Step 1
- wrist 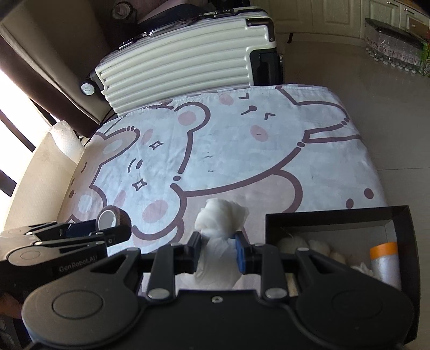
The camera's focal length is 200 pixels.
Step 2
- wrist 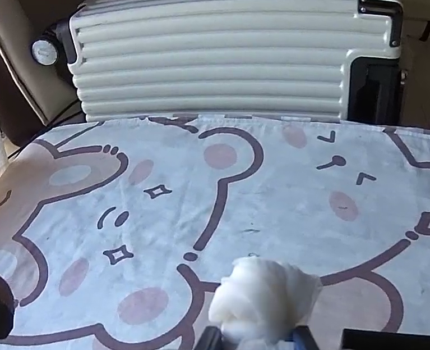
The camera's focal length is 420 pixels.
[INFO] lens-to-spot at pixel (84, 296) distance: 40.6 cm.
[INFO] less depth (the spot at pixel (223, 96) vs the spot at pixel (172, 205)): The spot at pixel (172, 205).
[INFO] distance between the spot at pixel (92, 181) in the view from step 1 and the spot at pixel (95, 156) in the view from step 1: 9.3 cm.
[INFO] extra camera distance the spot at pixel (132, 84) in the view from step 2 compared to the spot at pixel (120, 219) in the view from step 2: 13.4 cm.
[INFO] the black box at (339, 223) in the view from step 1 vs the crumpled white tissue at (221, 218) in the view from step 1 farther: The black box.
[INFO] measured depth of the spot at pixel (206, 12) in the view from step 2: 52.2 cm.
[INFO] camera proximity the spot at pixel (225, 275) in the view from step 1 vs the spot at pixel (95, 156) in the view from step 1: The spot at pixel (225, 275) in the view from step 1.
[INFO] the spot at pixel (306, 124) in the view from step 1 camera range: 35.4 cm.
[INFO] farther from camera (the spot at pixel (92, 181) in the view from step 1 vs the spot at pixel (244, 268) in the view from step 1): The spot at pixel (92, 181) in the view from step 1.
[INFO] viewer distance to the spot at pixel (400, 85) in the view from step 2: 55.1 cm.
